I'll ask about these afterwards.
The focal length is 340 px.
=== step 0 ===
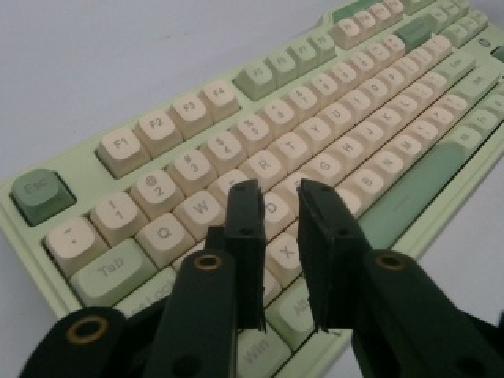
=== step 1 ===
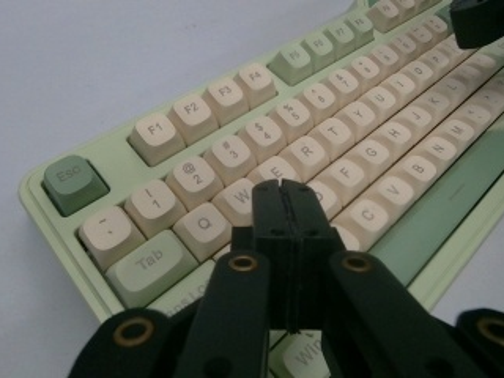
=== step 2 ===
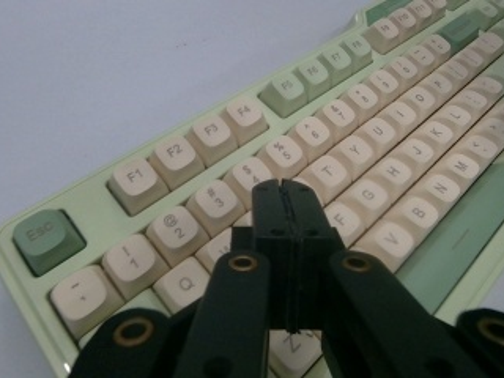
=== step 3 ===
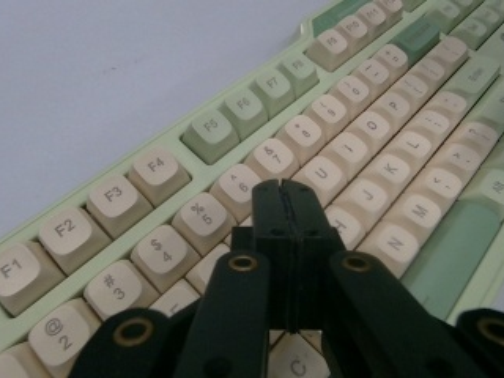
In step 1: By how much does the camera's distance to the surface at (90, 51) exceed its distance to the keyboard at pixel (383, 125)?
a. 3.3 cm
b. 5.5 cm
b
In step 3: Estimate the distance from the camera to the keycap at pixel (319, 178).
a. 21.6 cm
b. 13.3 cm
b
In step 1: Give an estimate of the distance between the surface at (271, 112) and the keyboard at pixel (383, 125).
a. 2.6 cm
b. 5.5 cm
b
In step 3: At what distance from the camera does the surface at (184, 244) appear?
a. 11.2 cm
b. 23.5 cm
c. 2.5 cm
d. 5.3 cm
a
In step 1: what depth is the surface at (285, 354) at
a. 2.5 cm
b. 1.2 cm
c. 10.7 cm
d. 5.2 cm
c
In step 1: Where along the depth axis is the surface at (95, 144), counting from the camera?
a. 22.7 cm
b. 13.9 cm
b
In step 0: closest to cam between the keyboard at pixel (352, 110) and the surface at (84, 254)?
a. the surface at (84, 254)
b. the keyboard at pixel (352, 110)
a
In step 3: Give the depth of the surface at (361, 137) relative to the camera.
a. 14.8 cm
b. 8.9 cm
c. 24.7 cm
a
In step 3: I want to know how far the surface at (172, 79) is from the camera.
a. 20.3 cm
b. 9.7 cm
a
